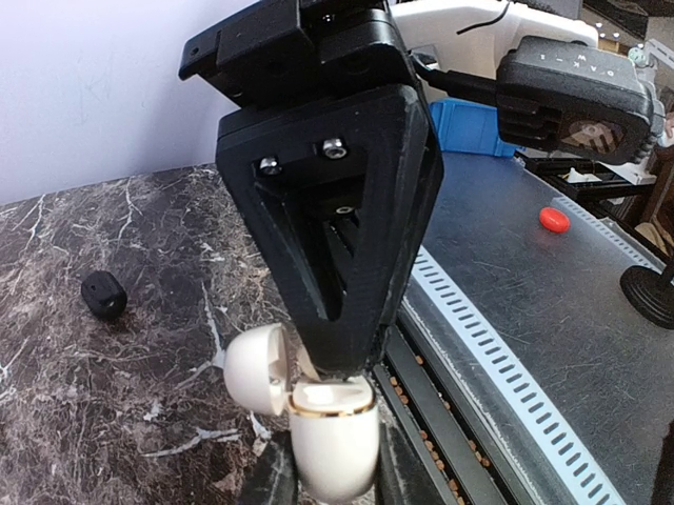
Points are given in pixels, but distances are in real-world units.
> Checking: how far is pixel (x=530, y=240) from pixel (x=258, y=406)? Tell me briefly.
Roughly 18.1 in.
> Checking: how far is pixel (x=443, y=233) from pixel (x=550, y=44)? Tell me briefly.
Roughly 14.3 in.
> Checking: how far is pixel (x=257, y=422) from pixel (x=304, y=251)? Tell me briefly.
Roughly 6.9 in.
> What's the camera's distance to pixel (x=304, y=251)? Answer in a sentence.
Its depth is about 4.4 in.
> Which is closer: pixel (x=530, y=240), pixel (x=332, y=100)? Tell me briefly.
Closer: pixel (x=332, y=100)
